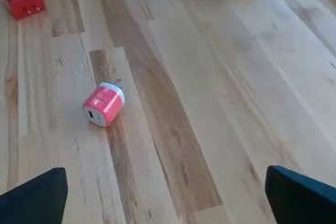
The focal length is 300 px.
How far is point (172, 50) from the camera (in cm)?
38.6
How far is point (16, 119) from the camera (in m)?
0.315
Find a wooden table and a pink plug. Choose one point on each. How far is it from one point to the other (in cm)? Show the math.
Wooden table: at (230, 99), depth ~ 33.8 cm
Pink plug: at (103, 105), depth ~ 29.3 cm
Gap in the image plane ~ 13.8 cm
Depth gap = 33.8 - 29.3 = 4.5 cm
Straight-line distance = sqrt(gap in the image plane**2 + depth gap**2) = sqrt(13.8**2 + 4.5**2) = 14.5 cm
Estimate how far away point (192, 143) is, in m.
0.302
